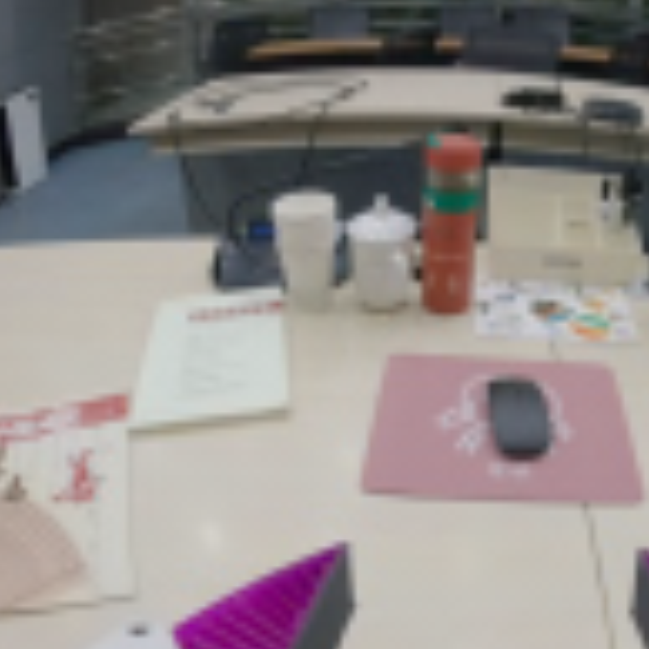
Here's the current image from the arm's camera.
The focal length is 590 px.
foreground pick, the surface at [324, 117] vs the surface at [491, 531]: The surface at [491, 531]
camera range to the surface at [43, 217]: 3.44 m
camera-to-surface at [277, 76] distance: 2.51 m
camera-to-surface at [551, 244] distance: 0.79 m
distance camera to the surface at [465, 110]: 1.72 m
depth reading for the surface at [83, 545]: 0.48 m
